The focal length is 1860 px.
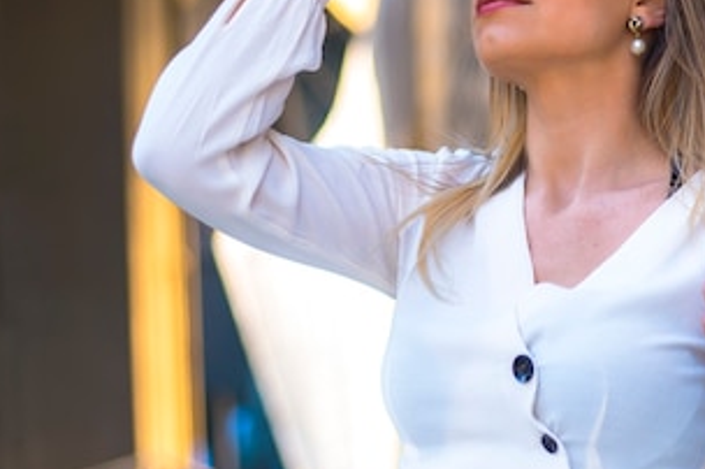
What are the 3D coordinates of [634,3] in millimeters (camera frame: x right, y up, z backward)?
(362, 297, -2380)

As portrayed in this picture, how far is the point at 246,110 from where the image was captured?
226 centimetres

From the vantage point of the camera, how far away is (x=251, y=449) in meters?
47.0

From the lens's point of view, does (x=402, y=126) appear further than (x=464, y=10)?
Yes

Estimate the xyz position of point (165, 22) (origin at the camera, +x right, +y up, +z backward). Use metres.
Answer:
(-2.52, 2.87, -25.51)

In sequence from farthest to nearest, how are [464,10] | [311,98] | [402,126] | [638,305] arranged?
1. [311,98]
2. [402,126]
3. [464,10]
4. [638,305]

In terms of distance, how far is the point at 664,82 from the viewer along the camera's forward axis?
2333 millimetres

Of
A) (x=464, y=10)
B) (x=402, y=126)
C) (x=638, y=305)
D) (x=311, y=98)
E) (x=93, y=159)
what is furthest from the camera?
(x=311, y=98)

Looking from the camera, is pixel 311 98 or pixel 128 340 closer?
pixel 128 340

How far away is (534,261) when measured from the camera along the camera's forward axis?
2211 millimetres

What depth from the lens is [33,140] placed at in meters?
22.1

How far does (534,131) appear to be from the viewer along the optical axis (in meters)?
2.35

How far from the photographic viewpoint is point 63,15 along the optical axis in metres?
22.4

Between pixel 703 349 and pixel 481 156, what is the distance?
0.51 metres

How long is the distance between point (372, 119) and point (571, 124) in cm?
3658

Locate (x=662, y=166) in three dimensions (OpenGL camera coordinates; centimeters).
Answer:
(38, 8, -229)

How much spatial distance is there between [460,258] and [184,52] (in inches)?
16.5

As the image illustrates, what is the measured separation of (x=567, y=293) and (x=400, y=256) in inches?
12.2

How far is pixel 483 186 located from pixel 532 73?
6.2 inches

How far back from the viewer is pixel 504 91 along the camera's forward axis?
2.46 m

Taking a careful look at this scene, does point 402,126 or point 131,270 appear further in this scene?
point 402,126

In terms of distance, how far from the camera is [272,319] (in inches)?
1452

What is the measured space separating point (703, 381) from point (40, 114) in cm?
2057
